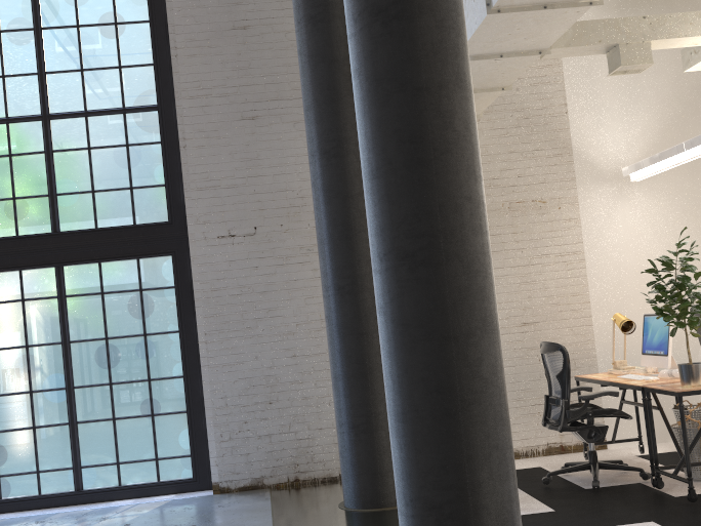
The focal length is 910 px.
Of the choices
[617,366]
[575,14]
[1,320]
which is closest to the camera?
[575,14]

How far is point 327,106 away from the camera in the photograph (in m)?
6.96

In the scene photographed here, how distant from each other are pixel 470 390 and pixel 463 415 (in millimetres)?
110

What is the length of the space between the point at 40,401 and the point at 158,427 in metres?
1.11

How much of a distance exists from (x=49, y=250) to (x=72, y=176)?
726mm

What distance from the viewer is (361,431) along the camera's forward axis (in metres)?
6.81

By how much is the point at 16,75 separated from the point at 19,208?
126 centimetres

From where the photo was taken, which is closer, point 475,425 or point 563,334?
point 475,425

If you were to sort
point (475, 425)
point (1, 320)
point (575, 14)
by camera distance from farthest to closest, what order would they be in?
1. point (1, 320)
2. point (575, 14)
3. point (475, 425)

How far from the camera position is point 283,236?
8263 mm

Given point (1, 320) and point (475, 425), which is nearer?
point (475, 425)

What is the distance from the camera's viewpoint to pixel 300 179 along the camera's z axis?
8.32 m

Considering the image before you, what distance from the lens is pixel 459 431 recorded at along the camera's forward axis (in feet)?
12.3

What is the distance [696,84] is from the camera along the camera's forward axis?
8.77 m

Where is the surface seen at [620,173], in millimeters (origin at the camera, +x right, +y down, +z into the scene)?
(2517, -831, 8633)

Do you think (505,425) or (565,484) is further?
(565,484)

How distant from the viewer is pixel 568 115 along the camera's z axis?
8619 mm

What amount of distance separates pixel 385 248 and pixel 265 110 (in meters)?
4.73

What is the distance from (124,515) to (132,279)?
217 cm

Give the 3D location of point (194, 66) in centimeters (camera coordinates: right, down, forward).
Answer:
(-143, -180, 830)

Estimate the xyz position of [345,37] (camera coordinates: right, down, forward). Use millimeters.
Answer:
(-38, -1729, 7013)

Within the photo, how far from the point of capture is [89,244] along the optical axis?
833cm

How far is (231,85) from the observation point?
8311 millimetres
